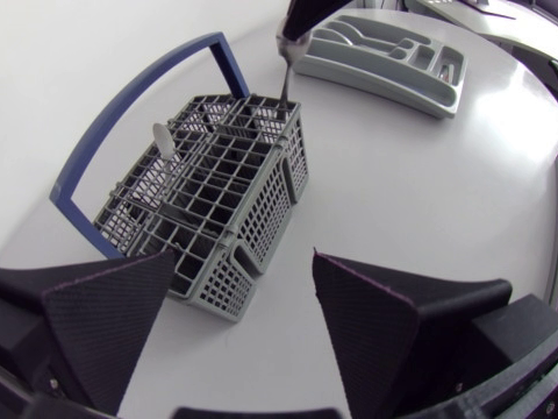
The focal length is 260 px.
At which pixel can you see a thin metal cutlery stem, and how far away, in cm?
(285, 92), 24.7 cm

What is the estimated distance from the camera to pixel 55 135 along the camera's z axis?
1.428ft

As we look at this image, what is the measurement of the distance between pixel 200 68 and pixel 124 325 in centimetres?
71.4

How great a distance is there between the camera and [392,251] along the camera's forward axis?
0.279m

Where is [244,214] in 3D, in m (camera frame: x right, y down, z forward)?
(-0.027, 0.004, 0.206)

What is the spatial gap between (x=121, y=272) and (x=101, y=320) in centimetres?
1.6

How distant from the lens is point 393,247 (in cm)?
28.1

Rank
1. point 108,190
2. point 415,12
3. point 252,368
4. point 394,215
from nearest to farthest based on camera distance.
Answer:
point 252,368 < point 394,215 < point 108,190 < point 415,12

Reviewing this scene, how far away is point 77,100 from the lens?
44.1cm

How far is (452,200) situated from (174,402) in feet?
1.358

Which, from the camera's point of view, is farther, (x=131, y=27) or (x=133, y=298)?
(x=131, y=27)

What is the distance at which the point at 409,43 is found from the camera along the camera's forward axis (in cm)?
44.8

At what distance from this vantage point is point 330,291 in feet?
0.307

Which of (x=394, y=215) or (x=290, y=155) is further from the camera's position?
(x=394, y=215)

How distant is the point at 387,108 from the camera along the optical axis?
0.402 meters

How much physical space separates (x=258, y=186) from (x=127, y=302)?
0.158 metres

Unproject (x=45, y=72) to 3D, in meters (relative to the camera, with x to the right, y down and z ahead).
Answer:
(-0.500, -0.288, 0.341)

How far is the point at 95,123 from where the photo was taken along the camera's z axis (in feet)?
0.451
